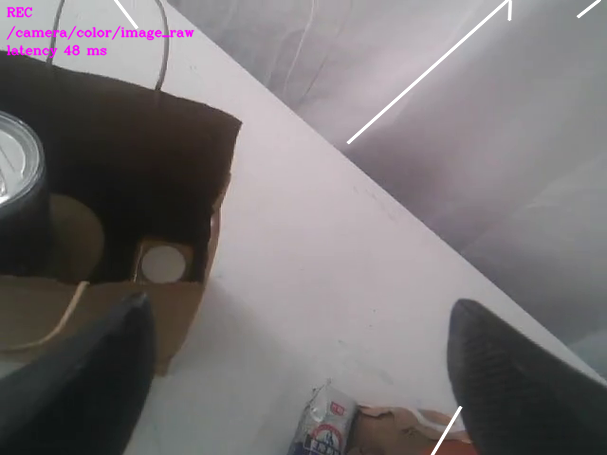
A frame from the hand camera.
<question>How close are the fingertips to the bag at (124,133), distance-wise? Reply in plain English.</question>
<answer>Roughly 310 mm.</answer>
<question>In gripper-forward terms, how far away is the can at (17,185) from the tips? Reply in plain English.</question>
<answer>164 mm along the approach axis.</answer>
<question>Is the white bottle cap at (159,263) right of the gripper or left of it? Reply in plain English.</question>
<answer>Left!</answer>
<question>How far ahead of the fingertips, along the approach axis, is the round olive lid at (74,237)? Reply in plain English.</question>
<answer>243 mm more.</answer>
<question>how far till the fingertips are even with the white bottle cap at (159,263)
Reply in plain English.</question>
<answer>Looks like 357 mm.</answer>
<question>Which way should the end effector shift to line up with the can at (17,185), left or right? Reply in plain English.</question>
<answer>My answer: left.</answer>
